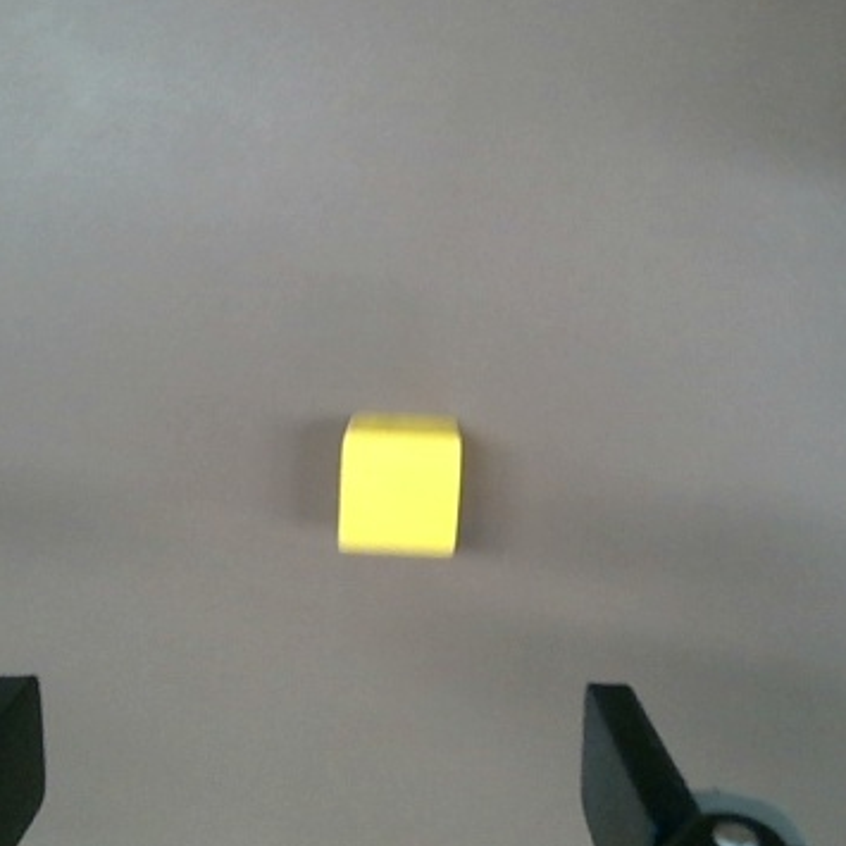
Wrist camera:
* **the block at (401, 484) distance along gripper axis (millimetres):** 224
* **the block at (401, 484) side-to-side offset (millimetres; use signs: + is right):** 21
